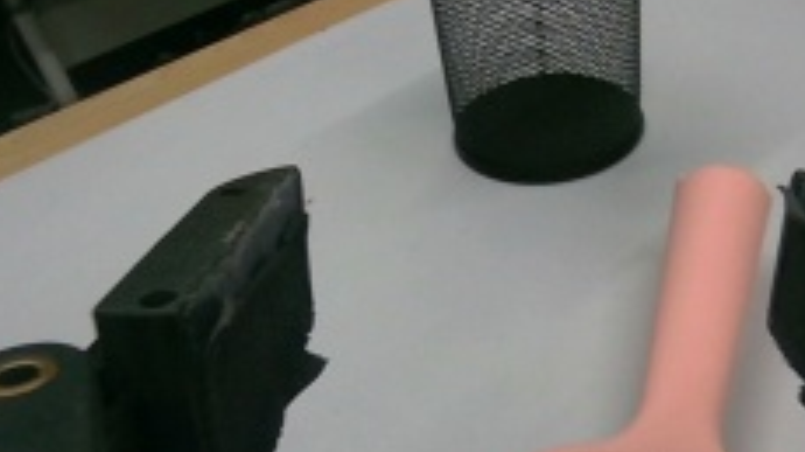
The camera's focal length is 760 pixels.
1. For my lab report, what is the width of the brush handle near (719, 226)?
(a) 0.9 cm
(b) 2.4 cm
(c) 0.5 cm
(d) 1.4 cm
b
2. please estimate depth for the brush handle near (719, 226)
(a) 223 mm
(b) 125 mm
a
